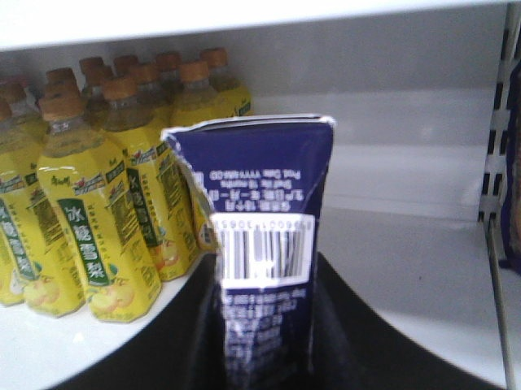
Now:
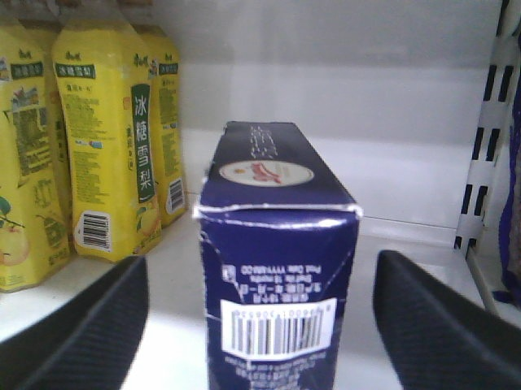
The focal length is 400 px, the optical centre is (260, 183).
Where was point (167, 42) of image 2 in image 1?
[239, 88]
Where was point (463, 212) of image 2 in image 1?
[483, 193]
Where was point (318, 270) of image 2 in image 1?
moved
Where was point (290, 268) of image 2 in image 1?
moved
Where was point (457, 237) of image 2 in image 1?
[480, 212]
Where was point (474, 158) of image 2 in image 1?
[489, 153]
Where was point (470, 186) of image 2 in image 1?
[487, 174]
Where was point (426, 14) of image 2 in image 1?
[441, 48]
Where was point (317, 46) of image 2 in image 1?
[354, 77]
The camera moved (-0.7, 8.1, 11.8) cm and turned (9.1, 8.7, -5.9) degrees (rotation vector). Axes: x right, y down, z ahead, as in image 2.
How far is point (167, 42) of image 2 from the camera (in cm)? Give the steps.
Match in image 1: (239, 88)
Lens distortion: small
Without the rotation = (239, 88) rotated by (-9.1, -8.7, 5.9) degrees = (185, 147)
Disparity in y = 147 - 42 = 105 px
Pixels from centre = 147 - 183 = -36 px
Depth = (focal length * move down - pixels from centre * move ahead) / disparity = (400 * 8.1 - (-36) * 11.8) / 105 = (3240 - (-424.8)) / 105 = 3664.8 / 105 = 34.9 cm
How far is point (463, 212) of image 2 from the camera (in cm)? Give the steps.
Match in image 1: (483, 193)
Lens distortion: small
Without the rotation = (483, 193) rotated by (-9.1, -8.7, 5.9) degrees = (407, 273)
Disparity in y = 273 - 212 = 61 px
Pixels from centre = 273 - 183 = 90 px
Depth = (focal length * move down - pixels from centre * move ahead) / disparity = (400 * 8.1 - 90 * 11.8) / 61 = (3240 - 1062) / 61 = 2178 / 61 = 35.7 cm
